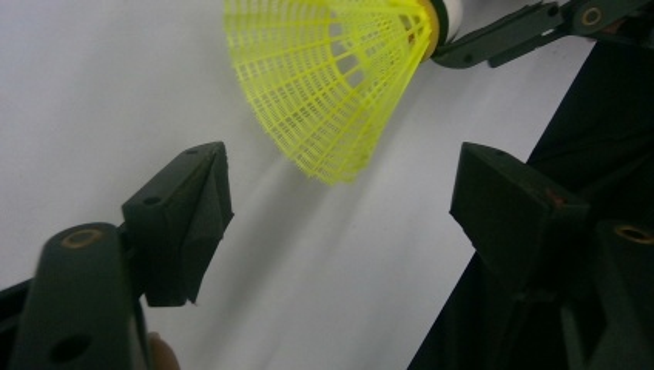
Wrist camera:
Can you see whether the spot at (458, 96) or the spot at (536, 42) is farther from the camera?
A. the spot at (458, 96)
B. the spot at (536, 42)
A

What is the direct line distance between the spot at (560, 158) and the spot at (284, 116)?
A. 235.6 centimetres
B. 108.1 centimetres
C. 22.8 centimetres
D. 49.6 centimetres
C

Depth estimate for the spot at (284, 116), please.
A. 7.1 centimetres
B. 12.1 centimetres
C. 20.7 centimetres
D. 4.2 centimetres
B

